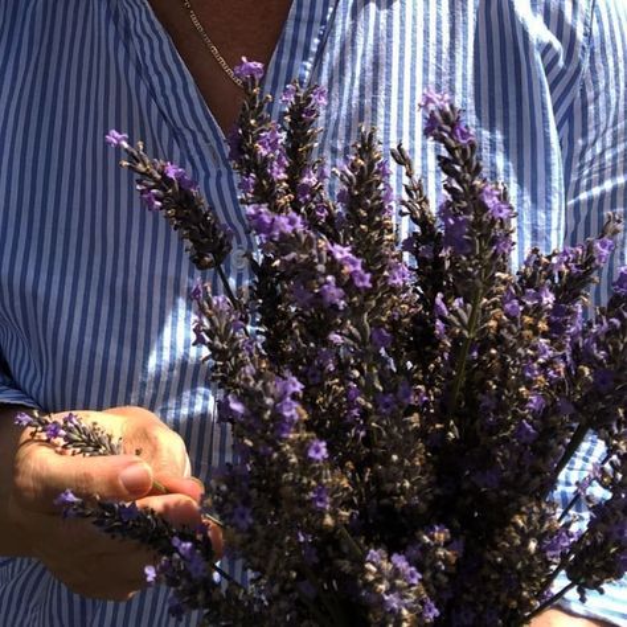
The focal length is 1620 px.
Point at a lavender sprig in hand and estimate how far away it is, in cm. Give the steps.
Location: (70, 434)
Edges: (15, 418), (121, 449)
Span in pixels = sqrt((121 - 15)^2 + (449 - 418)^2) = 110 px
Actual span: about 5.2 cm
Depth = focal length * actual span / span in pixels = 1620 * 5.2 / 110 = 76.6 cm
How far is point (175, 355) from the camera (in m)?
1.062
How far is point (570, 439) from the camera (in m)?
0.732
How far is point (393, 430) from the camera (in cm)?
69.7
